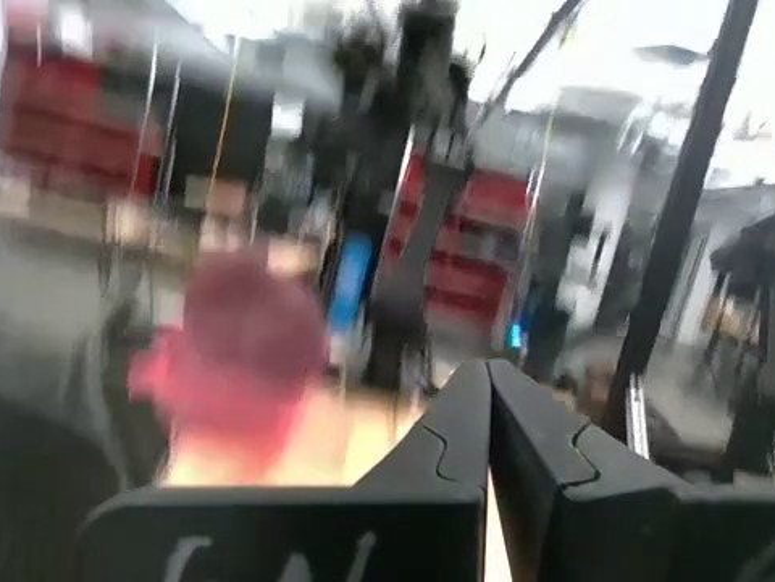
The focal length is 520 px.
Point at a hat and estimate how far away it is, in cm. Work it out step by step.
Location: (226, 372)
Edges: (191, 424), (289, 278)
Size in pixels = √((289 − 191)² + (424 − 278)²) = 176 px
Real size ≈ 19.3 cm
Depth = focal length × real size / size in pixels = 520 × 19.3 / 176 = 57.0 cm
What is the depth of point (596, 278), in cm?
483.4
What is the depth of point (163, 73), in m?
4.52
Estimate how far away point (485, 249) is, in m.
5.20
